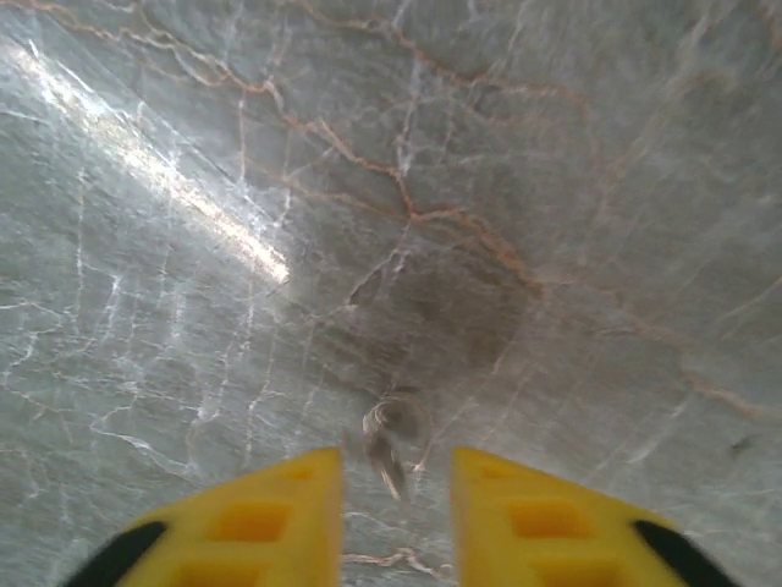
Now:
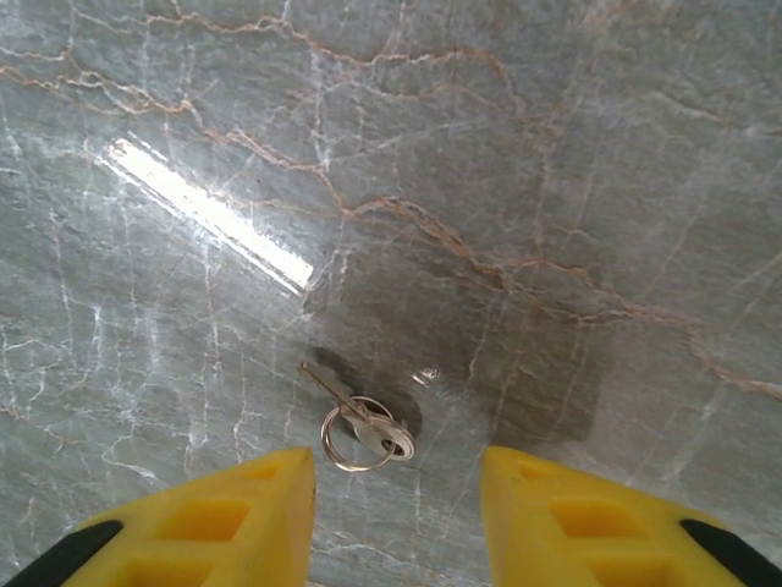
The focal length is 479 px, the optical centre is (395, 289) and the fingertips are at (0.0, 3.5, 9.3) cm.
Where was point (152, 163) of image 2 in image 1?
[216, 138]
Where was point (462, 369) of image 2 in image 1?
[488, 365]
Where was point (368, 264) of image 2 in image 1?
[423, 266]
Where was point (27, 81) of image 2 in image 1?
[79, 26]
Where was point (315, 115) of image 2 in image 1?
[405, 122]
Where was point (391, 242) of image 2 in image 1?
[450, 249]
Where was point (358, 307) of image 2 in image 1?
[404, 303]
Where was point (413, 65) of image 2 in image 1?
[510, 94]
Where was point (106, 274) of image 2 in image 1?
[136, 244]
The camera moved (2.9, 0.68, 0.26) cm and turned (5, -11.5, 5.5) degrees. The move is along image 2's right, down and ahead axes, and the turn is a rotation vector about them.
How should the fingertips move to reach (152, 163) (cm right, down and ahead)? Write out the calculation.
In image 1: (216, 138)
Lens distortion: small
Corrected for the turn = (216, 138) rotated by (-5, 11.5, -5.5) degrees = (311, 202)
Shift in x = 311 - 152 = 159 px
Pixels from centre = 311 - 395 = -84 px
Depth = (focal length * move right - pixels from centre * move ahead) / shift = (479 * 2.9 - (-84) * 0.26) / 159 = (1389.1 - (-21.84)) / 159 = 1410.94 / 159 = 8.9 cm
Right of the camera = (x - centre x) * depth / focal length = (152 - 395) * 8.9 / 479 = -4.5 cm
Down from the camera = (y - centre y) * depth / focal length = (163 - 289) * 8.9 / 479 = -2.3 cm
Offset = (right, down, depth) - fingertips = (-4.5, -2.3, 8.9) - (0.0, 3.5, 9.3) = (-4.5, -5.8, -0.4) cm
If I closed now, would that point be between the fingertips? no
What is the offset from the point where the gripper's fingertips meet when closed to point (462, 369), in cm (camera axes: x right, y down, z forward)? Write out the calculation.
In image 1: (488, 365)
Lens distortion: small
Corrected for the turn = (488, 365) rotated by (-5, 11.5, -5.5) degrees = (606, 400)
Shift in x = 606 - 462 = 144 px
Pixels from centre = 606 - 395 = 211 px
Depth = (focal length * move right - pixels from centre * move ahead) / shift = (479 * 2.9 - 211 * 0.26) / 144 = (1389.1 - 54.86) / 144 = 1334.24 / 144 = 9.3 cm
Right of the camera = (x - centre x) * depth / focal length = (462 - 395) * 9.3 / 479 = 1.3 cm
Down from the camera = (y - centre y) * depth / focal length = (369 - 289) * 9.3 / 479 = 1.6 cm
Offset = (right, down, depth) - fingertips = (1.3, 1.6, 9.3) - (0.0, 3.5, 9.3) = (1.3, -1.9, 0.0) cm
If I closed now, would that point be between the fingertips? maybe
